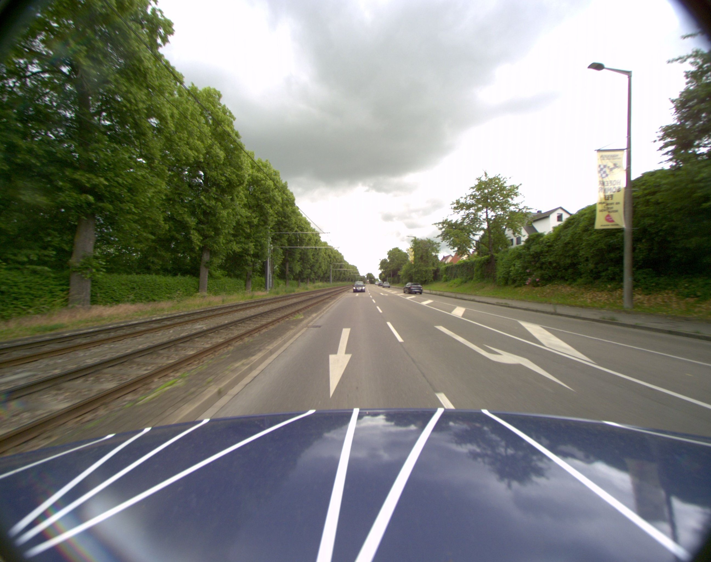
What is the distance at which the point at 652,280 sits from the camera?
40.1 ft

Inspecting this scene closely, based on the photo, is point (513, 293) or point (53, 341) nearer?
point (53, 341)

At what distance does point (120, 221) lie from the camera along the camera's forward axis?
10888 millimetres

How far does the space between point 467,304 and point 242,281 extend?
21283mm

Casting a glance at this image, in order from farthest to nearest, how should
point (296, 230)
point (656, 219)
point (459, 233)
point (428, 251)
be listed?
point (428, 251) → point (296, 230) → point (459, 233) → point (656, 219)

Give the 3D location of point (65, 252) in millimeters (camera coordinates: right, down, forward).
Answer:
(-14205, -1498, 12154)

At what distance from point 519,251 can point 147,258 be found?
3038 cm

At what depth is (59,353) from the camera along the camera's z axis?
21.9ft

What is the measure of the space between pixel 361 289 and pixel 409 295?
10793mm

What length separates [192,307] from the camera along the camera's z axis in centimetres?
1522

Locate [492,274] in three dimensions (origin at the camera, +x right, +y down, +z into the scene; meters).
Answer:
(16.08, -1.11, 29.64)

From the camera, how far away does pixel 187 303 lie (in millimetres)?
16104

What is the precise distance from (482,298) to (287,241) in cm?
2893

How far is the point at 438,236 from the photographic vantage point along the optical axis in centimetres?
2829

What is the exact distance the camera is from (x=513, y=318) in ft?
36.6

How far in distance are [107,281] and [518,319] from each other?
63.4 feet

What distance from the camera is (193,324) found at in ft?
34.8

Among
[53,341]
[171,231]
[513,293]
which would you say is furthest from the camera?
[513,293]

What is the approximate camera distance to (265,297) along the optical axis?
25621 mm

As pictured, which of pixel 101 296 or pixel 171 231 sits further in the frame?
pixel 171 231

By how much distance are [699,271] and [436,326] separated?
12.8 meters

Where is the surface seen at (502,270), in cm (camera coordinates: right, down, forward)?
(1367, -124, 2342)

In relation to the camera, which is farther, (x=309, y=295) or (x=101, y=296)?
(x=309, y=295)
